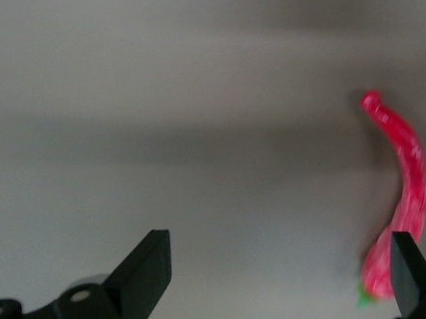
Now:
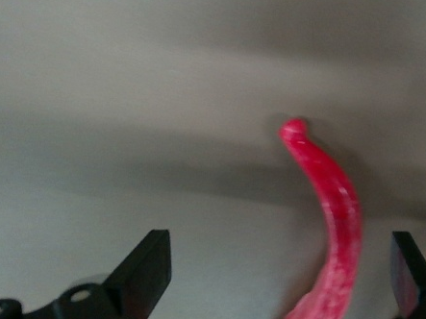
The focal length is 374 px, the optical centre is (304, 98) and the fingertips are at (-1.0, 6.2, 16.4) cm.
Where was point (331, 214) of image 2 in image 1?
[405, 161]
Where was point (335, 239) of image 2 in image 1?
[409, 179]
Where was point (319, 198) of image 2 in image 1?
[395, 150]
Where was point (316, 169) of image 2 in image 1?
[392, 128]
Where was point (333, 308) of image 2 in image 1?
[411, 232]
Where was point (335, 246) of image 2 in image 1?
[408, 184]
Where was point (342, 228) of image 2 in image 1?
[414, 169]
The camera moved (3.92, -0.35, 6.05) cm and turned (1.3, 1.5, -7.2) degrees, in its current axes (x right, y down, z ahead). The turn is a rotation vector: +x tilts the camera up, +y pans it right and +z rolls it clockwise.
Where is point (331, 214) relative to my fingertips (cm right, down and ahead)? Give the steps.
In image 1: (405, 161)
Lens distortion: small
Without the rotation = (405, 161) rotated by (-1.3, -1.5, 7.2) degrees = (386, 181)
Shift in x = 386 - 331 = 55 px
Pixels from centre = 386 - 304 = 82 px
Depth = (focal length * move right - pixels from centre * move ahead) / shift = (374 * 3.92 - 82 * 6.05) / 55 = (1466.08 - 496.1) / 55 = 969.98 / 55 = 17.6 cm
Right of the camera = (x - centre x) * depth / focal length = (331 - 304) * 17.6 / 374 = 1.3 cm
Down from the camera = (y - centre y) * depth / focal length = (214 - 98) * 17.6 / 374 = 5.5 cm
Offset = (right, down, depth) - fingertips = (1.3, 5.5, 17.6) - (-1.0, 6.2, 16.4) = (2.3, -0.7, 1.2) cm
Is that point where the fingertips would close? maybe
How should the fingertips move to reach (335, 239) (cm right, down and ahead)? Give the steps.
In image 1: (409, 179)
Lens distortion: small
Without the rotation = (409, 179) rotated by (-1.3, -1.5, 7.2) degrees = (388, 199)
Shift in x = 388 - 335 = 53 px
Pixels from centre = 388 - 304 = 84 px
Depth = (focal length * move right - pixels from centre * move ahead) / shift = (374 * 3.92 - 84 * 6.05) / 53 = (1466.08 - 508.2) / 53 = 957.88 / 53 = 18.1 cm
Right of the camera = (x - centre x) * depth / focal length = (335 - 304) * 18.1 / 374 = 1.5 cm
Down from the camera = (y - centre y) * depth / focal length = (239 - 98) * 18.1 / 374 = 6.8 cm
Offset = (right, down, depth) - fingertips = (1.5, 6.8, 18.1) - (-1.0, 6.2, 16.4) = (2.5, 0.6, 1.7) cm
Is that point where the fingertips would close? no
